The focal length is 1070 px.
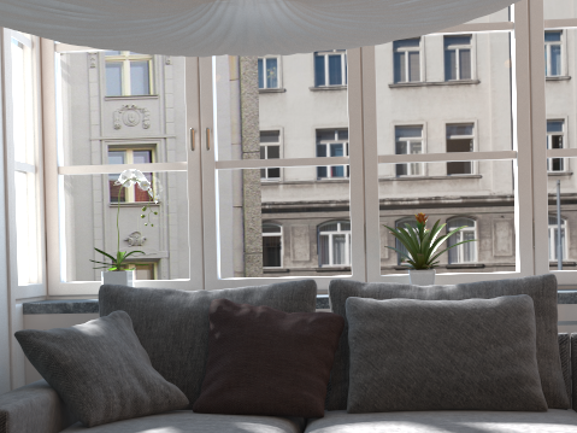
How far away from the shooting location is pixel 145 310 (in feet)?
12.8

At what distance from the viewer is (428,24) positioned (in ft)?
7.54

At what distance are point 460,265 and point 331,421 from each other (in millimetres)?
55371

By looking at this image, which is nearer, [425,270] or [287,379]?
[287,379]

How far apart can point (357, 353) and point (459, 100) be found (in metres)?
56.0

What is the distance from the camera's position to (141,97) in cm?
6268

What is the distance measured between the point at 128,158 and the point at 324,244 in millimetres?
12720

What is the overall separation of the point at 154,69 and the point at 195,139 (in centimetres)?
5903

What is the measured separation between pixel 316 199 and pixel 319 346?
57320mm

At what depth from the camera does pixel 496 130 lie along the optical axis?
189 ft

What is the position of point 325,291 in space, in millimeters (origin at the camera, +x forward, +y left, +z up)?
(4502, -157, -317)

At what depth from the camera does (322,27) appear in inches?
90.4

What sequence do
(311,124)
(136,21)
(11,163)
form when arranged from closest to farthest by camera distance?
1. (136,21)
2. (11,163)
3. (311,124)

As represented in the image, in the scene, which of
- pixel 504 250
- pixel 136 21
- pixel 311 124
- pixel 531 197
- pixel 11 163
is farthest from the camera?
pixel 311 124

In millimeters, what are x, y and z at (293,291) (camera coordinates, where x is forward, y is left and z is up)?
(3908, -17, -275)

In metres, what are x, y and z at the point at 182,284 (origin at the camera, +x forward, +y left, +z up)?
(4.53, 0.45, -0.29)

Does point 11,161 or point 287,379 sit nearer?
point 287,379

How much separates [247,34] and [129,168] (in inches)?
90.8

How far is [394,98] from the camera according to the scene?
2353 inches

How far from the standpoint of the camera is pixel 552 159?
56.6m

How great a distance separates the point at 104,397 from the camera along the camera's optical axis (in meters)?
3.42

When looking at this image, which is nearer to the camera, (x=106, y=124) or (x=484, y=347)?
(x=484, y=347)

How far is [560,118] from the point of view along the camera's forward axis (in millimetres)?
56476
